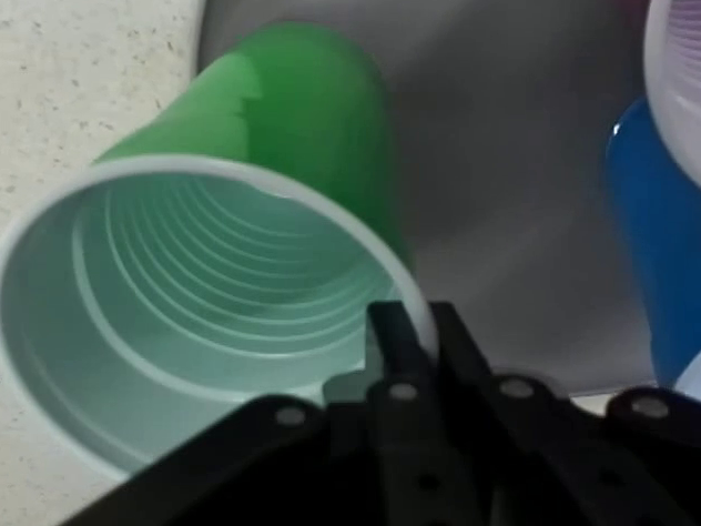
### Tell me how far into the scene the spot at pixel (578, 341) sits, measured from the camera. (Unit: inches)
The camera is 13.7 in from the spot at pixel (578, 341).

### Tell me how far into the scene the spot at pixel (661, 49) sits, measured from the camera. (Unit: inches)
The camera is 5.9 in from the spot at pixel (661, 49).

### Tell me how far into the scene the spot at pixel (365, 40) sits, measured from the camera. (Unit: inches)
The camera is 10.6 in from the spot at pixel (365, 40).

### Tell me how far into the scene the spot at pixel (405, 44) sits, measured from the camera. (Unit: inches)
The camera is 10.7 in from the spot at pixel (405, 44).

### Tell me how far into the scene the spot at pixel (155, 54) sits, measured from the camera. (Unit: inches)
The camera is 10.8 in from the spot at pixel (155, 54).

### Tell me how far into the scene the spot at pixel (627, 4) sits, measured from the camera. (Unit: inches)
The camera is 10.5 in from the spot at pixel (627, 4).

